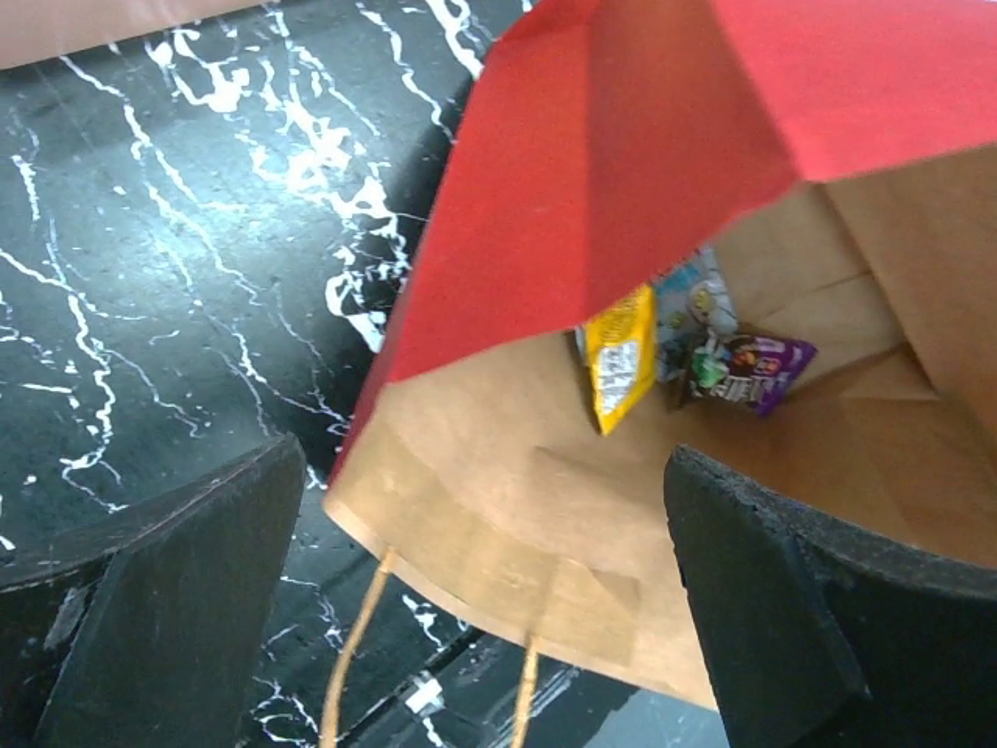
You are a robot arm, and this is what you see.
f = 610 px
If the frame stays fixed, which way must the picture move to put the thin twine handle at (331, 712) in the centre, left or right?
Answer:
right
Would a small move of the gripper to the camera's left take it farther from the thin twine handle?
Answer:
no
